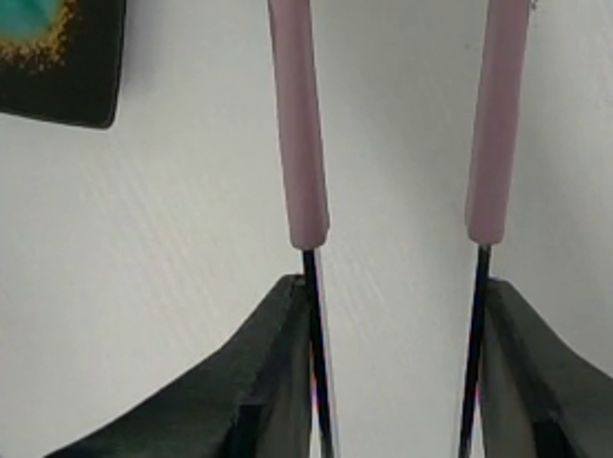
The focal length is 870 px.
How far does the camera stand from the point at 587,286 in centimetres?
34.6

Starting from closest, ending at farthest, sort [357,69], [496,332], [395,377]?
[496,332], [357,69], [395,377]

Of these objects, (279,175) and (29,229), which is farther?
(29,229)

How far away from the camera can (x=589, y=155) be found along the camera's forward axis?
32.5 centimetres

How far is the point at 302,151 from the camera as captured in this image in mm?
134

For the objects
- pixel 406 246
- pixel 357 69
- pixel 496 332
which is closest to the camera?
pixel 496 332

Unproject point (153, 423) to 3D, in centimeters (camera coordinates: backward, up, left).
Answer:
(-8.9, -1.9, 1.5)

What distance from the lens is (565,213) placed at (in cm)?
33.5

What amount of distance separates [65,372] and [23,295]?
40 mm

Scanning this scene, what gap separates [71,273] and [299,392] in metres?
0.294

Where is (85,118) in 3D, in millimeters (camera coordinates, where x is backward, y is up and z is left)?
(-324, 41, 80)

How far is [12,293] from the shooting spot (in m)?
0.382

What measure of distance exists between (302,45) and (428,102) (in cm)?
20.6

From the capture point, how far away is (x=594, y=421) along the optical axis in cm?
8.4

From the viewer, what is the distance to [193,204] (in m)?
0.354

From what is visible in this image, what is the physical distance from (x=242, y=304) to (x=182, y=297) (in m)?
0.025

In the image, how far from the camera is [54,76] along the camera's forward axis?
0.324 meters

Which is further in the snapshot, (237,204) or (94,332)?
(94,332)

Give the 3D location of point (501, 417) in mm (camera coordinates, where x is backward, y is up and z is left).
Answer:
(-87, -19, -20)

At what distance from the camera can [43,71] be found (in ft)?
1.063

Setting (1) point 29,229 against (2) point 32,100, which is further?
(1) point 29,229

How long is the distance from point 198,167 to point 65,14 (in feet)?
0.245

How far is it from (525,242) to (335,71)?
10.2cm
